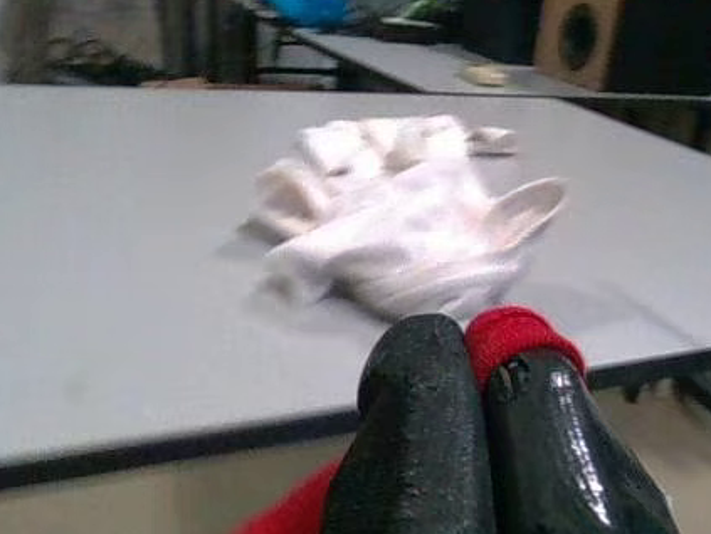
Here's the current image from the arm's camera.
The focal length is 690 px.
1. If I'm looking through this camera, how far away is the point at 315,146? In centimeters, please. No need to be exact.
54
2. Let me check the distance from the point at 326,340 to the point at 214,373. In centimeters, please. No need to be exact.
6
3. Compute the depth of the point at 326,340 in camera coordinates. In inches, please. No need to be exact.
14
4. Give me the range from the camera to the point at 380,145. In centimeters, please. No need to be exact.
57
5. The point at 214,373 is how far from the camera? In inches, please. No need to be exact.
13
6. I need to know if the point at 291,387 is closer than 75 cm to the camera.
Yes.
